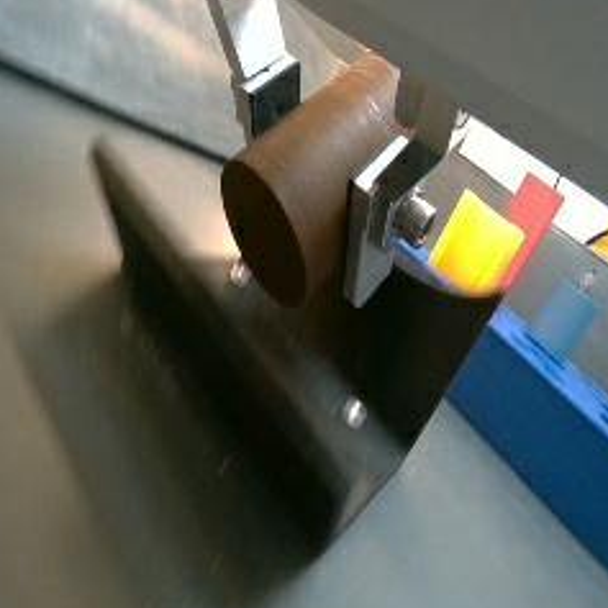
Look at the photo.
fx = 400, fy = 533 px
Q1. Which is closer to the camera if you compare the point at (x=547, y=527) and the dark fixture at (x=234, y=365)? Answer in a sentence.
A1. The nearer to the camera, of the point at (x=547, y=527) and the dark fixture at (x=234, y=365), is the dark fixture at (x=234, y=365).

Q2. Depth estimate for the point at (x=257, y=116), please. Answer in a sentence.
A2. From where the picture was taken, the point at (x=257, y=116) is about 13.4 centimetres away.

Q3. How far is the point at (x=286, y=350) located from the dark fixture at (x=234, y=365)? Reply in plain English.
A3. Straight-line distance, the point at (x=286, y=350) to the dark fixture at (x=234, y=365): 8.1 centimetres.

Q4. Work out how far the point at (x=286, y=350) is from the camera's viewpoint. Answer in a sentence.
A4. The range from the camera to the point at (x=286, y=350) is 18.3 centimetres.

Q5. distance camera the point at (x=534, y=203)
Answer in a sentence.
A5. Looking through the camera, the point at (x=534, y=203) is about 41.2 centimetres away.

